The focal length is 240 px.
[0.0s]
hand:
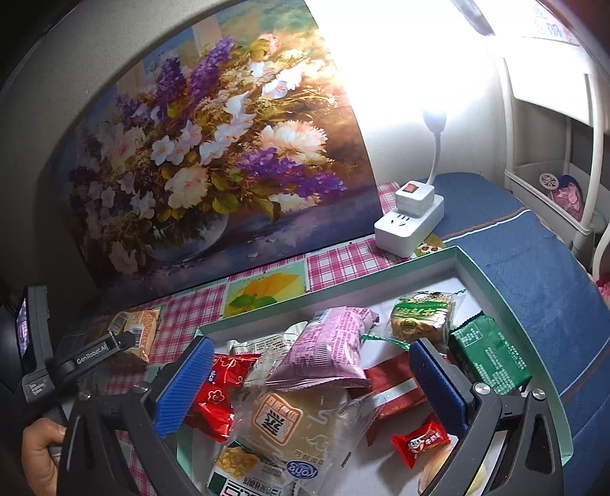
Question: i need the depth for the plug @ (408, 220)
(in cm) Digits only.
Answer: 25.5

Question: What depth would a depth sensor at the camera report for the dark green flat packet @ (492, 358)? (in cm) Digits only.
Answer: 11.9

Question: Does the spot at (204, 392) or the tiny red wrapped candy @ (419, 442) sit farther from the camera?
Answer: spot at (204, 392)

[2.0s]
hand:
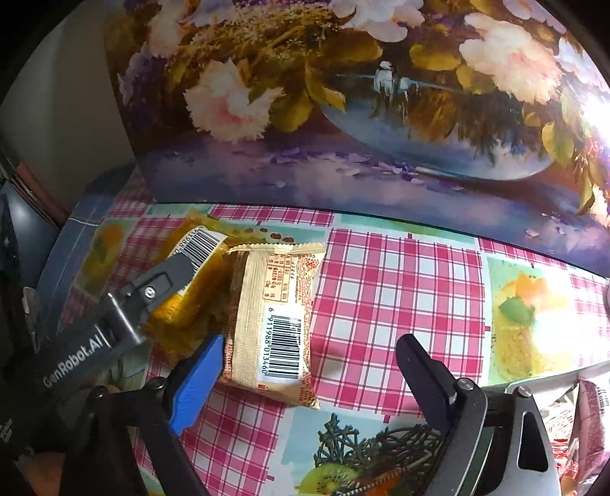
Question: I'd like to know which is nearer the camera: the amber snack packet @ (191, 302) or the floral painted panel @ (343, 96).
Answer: floral painted panel

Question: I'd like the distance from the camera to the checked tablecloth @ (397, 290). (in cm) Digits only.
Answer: 15.1

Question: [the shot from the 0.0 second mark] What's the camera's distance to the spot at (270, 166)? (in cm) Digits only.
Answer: 27.1

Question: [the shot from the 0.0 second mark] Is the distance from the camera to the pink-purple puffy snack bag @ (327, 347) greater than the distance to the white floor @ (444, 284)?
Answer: no

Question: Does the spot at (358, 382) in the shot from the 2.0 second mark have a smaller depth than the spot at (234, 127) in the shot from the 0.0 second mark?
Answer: yes

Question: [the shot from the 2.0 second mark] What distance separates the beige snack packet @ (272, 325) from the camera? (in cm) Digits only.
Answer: 11.4

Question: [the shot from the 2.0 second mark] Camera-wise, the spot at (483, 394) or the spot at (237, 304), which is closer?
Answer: spot at (483, 394)

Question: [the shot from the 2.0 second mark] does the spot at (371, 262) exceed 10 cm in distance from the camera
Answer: yes

